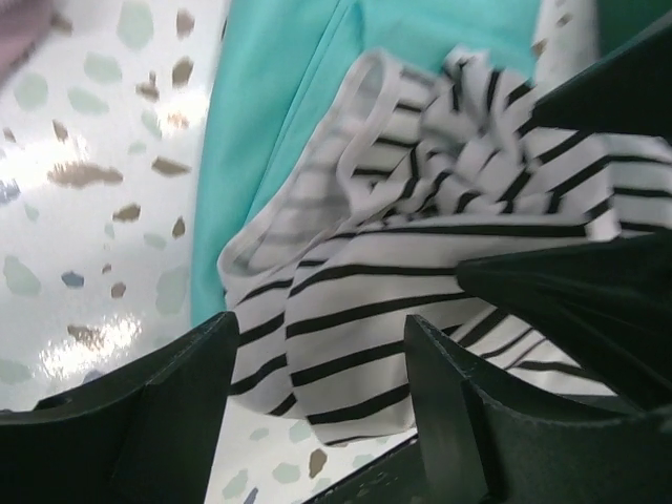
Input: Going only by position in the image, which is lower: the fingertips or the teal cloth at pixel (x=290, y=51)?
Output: The fingertips are lower in the image.
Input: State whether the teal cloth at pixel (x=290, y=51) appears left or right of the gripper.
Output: Confirmed: left.
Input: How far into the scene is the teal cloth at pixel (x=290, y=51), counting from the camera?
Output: Approximately 8.0 inches.
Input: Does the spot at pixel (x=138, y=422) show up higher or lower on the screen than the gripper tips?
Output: The spot at pixel (x=138, y=422) is lower in the photo.
